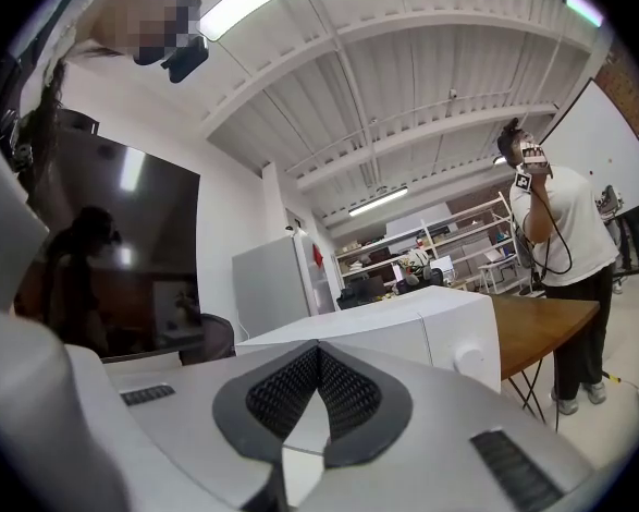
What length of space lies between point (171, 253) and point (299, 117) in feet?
6.24

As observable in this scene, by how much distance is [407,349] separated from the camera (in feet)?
0.60

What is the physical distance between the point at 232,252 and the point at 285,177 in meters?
1.47

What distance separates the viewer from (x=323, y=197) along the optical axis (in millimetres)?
3196

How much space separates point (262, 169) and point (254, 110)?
83.2 centimetres

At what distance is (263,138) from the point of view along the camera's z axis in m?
1.66

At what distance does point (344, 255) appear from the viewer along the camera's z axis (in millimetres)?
3479

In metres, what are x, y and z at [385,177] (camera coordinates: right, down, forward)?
(1.320, -1.569, 2.956)

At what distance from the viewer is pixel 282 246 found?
3.317 feet

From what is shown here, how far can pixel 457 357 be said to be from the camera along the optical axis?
0.491ft

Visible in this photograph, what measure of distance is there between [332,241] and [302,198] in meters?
1.80

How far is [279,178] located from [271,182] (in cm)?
12.1

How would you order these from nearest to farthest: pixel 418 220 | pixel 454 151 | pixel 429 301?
pixel 429 301, pixel 454 151, pixel 418 220

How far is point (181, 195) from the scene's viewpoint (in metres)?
0.52

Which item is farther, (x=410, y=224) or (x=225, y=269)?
(x=410, y=224)

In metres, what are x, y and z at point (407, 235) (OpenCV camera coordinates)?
(1.917, -0.437, 3.315)

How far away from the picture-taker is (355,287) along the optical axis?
3148 mm

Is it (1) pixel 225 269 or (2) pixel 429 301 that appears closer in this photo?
(2) pixel 429 301

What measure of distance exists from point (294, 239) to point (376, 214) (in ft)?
11.00

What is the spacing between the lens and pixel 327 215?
12.931 ft

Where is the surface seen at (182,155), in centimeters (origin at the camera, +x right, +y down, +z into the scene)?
(-108.8, -80.0, 95.4)

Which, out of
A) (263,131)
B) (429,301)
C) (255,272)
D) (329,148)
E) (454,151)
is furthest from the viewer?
(454,151)

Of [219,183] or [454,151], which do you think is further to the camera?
[454,151]
